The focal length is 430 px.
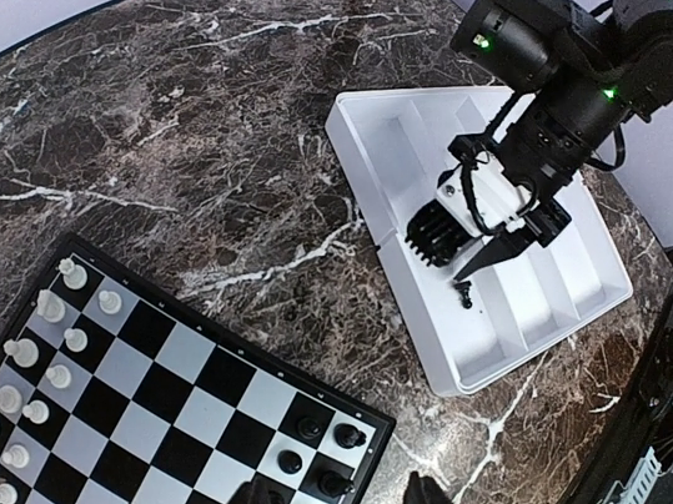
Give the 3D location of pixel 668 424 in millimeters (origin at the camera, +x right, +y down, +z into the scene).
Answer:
(424, 213, 399)

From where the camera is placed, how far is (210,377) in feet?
0.894

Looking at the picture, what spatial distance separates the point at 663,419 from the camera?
39.8 centimetres

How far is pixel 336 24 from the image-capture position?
46.4 centimetres

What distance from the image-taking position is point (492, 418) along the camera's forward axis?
0.337 metres

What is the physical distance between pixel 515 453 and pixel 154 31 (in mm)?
547

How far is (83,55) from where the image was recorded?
0.353 meters

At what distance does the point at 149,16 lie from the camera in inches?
15.52

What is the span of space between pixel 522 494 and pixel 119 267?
38.7 cm

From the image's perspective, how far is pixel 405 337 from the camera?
34.2 cm

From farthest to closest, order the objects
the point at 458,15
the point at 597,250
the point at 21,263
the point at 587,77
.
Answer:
the point at 458,15
the point at 597,250
the point at 21,263
the point at 587,77

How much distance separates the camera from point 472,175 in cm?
28.3

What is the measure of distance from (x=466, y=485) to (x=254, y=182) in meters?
0.312

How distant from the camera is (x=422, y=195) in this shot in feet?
1.297

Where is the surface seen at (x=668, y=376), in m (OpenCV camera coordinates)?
(0.418, 0.149, 0.409)

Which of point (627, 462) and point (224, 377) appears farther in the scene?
point (627, 462)

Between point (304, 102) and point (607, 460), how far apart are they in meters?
0.488

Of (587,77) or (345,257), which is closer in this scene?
(587,77)

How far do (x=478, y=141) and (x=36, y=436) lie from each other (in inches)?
14.62

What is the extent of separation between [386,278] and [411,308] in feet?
0.119

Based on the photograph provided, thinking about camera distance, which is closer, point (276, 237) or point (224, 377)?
point (224, 377)

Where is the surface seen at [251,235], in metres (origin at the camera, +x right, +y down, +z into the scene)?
(-0.067, -0.014, 0.336)

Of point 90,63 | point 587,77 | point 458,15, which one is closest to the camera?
point 587,77
